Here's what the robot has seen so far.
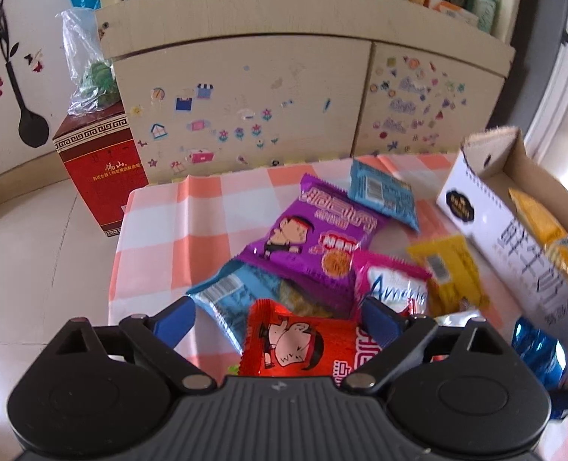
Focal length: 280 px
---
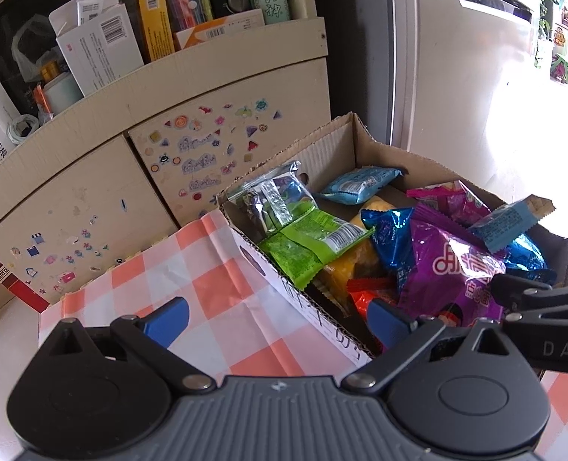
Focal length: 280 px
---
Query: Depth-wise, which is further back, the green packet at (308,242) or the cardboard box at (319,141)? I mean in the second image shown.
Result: The cardboard box
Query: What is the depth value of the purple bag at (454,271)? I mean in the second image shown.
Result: Approximately 12.9 cm
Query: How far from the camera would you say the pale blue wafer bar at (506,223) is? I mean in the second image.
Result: Approximately 13.9 cm
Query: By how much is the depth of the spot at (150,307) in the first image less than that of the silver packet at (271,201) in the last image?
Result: 4.6 cm
